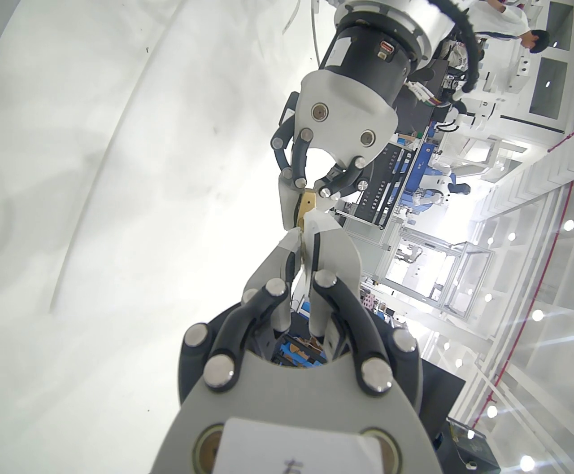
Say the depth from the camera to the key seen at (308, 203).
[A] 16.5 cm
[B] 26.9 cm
[A]

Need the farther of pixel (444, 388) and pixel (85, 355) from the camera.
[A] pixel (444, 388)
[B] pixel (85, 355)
[A]

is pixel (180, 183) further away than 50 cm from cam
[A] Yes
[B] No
[B]

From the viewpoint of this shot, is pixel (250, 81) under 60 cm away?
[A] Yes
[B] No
[A]

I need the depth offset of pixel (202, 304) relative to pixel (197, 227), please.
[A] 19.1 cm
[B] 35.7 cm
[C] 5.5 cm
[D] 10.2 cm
[C]

